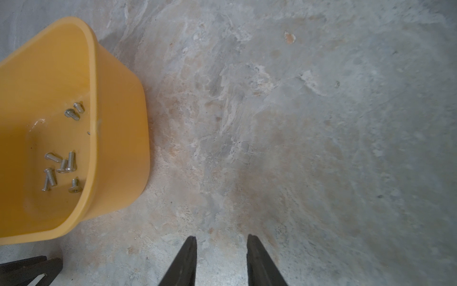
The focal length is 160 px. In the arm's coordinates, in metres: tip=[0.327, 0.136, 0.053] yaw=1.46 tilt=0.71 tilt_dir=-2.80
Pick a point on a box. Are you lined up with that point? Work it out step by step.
Box: pixel (118, 128)
Going straight down, the gripper lands at: (240, 224)
Gap right in the image ≈ -0.083 m
Gap up in the image ≈ 0.070 m
Image right, in the arm's axes = (cos(yaw), sin(yaw)) = (cos(1.46), sin(1.46)) = (0.111, 0.994)
Image up, in the arm's axes = (-sin(yaw), cos(yaw)) = (-0.994, 0.111)
Move = gap right * image right + gap up * image up = -0.083 * (0.111, 0.994) + 0.070 * (-0.994, 0.111) = (-0.079, -0.075) m
Goal = tip + move = (0.327, 0.136) + (-0.079, -0.075) = (0.248, 0.061) m
Length of the move = sqrt((-0.079)^2 + (-0.075)^2) = 0.109 m
Lined up (within 0.02 m)? 0.109 >= 0.02, so no
